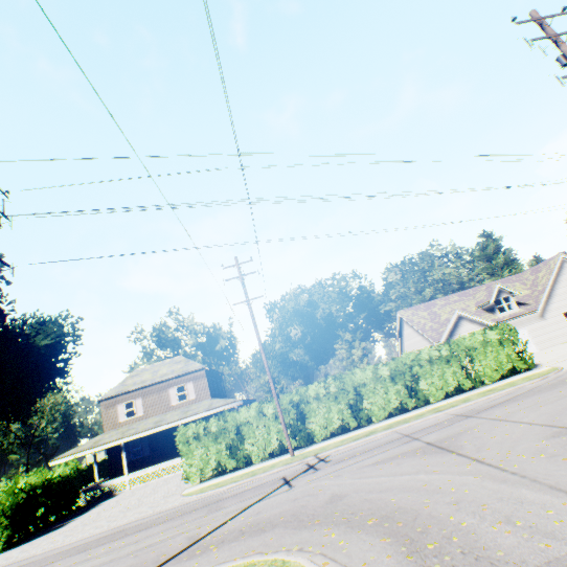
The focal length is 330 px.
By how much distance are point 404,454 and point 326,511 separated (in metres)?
4.28

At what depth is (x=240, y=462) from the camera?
19.2m

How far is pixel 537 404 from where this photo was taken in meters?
13.0

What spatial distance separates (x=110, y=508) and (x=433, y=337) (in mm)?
28609

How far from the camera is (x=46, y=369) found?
145ft

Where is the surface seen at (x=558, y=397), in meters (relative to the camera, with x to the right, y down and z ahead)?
(10.30, 4.27, 13.06)

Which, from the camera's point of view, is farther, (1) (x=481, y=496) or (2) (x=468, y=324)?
(2) (x=468, y=324)

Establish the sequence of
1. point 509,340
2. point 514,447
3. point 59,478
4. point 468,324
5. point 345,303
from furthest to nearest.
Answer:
point 345,303 → point 468,324 → point 59,478 → point 509,340 → point 514,447

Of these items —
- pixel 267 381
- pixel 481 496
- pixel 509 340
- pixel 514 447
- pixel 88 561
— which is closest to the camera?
pixel 481 496

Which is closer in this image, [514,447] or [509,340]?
[514,447]

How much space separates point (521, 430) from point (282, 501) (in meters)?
7.69

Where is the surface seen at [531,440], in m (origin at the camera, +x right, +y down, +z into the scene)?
(6.65, 4.23, 9.35)

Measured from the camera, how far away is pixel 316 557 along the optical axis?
679cm

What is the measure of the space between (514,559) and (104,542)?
14.5 meters

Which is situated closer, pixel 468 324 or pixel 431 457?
pixel 431 457

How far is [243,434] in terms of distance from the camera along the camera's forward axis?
19.7 m

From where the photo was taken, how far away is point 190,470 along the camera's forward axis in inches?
753

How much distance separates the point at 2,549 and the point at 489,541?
24.3 metres

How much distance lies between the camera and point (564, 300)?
33.0 m

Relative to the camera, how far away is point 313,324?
72062 millimetres

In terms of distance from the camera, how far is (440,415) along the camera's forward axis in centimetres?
1676

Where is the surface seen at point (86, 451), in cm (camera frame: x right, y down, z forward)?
(-1646, 1398, 2785)

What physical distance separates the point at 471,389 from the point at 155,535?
19174 mm
